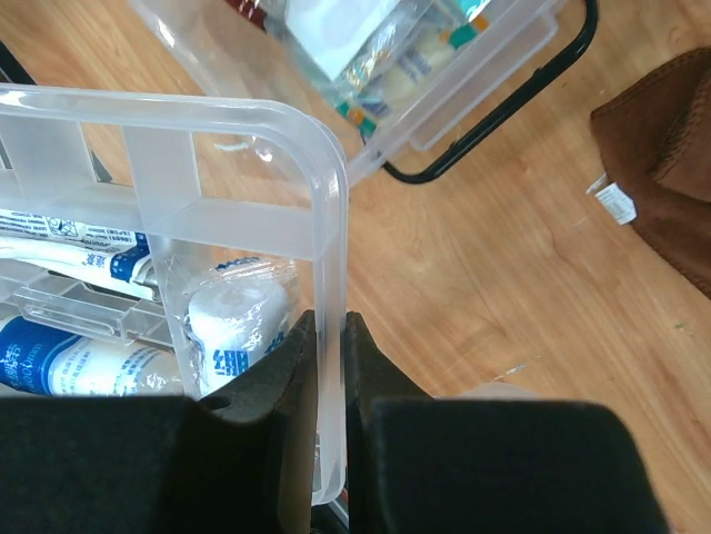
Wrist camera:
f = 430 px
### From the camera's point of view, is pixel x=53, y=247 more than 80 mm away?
yes

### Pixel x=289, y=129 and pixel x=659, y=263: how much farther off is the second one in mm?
Pixel x=659, y=263 is farther by 161 mm.

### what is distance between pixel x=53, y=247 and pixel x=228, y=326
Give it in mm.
About 65 mm, straight-line.

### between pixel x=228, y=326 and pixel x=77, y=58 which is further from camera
Pixel x=77, y=58 is deeper.

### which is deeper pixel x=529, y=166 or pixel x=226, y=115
Pixel x=529, y=166 is farther.

